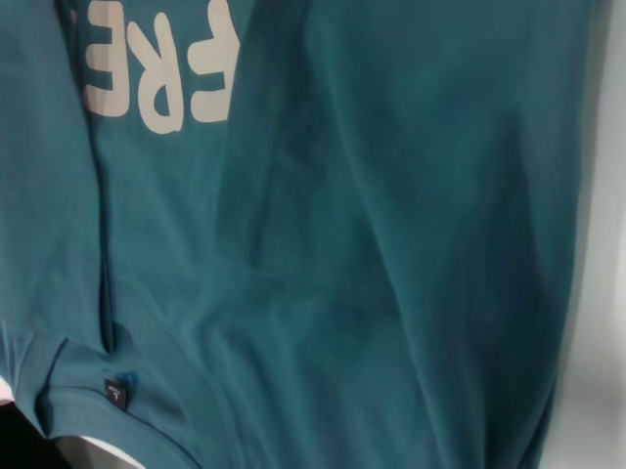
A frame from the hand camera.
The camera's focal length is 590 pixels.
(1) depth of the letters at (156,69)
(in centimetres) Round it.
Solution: Its depth is about 26 cm.
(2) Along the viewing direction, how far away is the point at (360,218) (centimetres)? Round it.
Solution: Estimated at 21 cm.
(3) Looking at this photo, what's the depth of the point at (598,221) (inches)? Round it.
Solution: The camera is 7 in from the point at (598,221).
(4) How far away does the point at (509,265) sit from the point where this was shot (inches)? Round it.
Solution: 7 in, roughly.
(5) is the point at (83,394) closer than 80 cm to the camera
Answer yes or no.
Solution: yes
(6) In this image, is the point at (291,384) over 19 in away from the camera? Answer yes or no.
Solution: no
